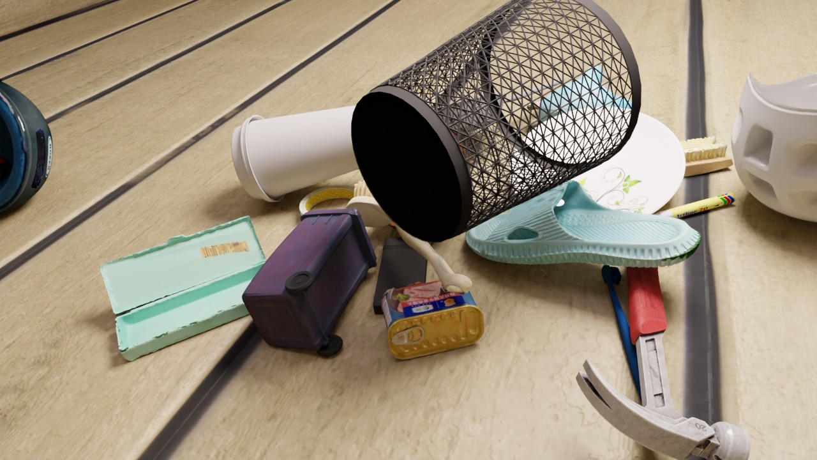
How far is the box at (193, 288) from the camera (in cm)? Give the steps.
Edges: (112, 312), (264, 254)
Actual size parallel to the image plane ≈ 19.4 cm
Size in the image = √((264 − 112)² + (312 − 254)²) = 163 px
Focal length ≈ 590 px
Distance from the camera = focal length × actual size / size in the image = 590 × 19.4 / 163 = 70.2 cm
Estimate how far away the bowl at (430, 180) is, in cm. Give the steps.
Edges: (424, 121), (424, 240)
Actual size parallel to the image plane ≈ 16.2 cm
Size in the image = 240 − 121 = 119 px
Distance from the camera = focal length × actual size / size in the image = 590 × 16.2 / 119 = 80.3 cm
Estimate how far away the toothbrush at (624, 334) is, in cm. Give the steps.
Edges: (603, 266), (640, 397)
Actual size parallel to the image plane ≈ 13.8 cm
Size in the image = √((640 − 603)² + (397 − 266)²) = 136 px
Distance from the camera = focal length × actual size / size in the image = 590 × 13.8 / 136 = 59.9 cm
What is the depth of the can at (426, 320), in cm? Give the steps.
Edges: (386, 334), (483, 316)
Actual size parallel to the image plane ≈ 10.3 cm
Size in the image = √((483 − 386)² + (334 − 316)²) = 99 px
Distance from the camera = focal length × actual size / size in the image = 590 × 10.3 / 99 = 61.4 cm
